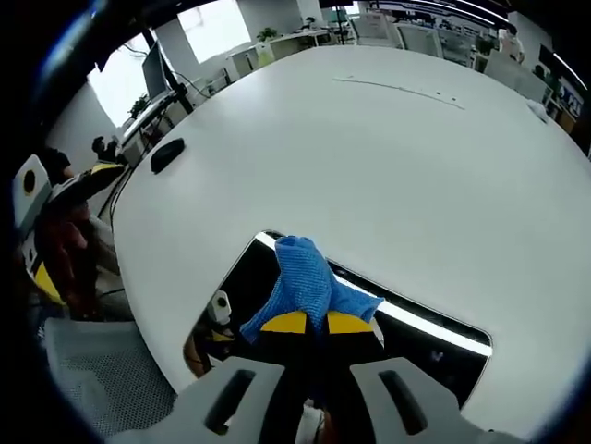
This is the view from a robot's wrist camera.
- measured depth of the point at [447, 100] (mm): 257
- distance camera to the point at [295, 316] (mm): 90
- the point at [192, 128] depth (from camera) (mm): 426
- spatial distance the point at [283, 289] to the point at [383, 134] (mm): 225
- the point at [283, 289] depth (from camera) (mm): 109
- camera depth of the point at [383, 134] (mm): 221
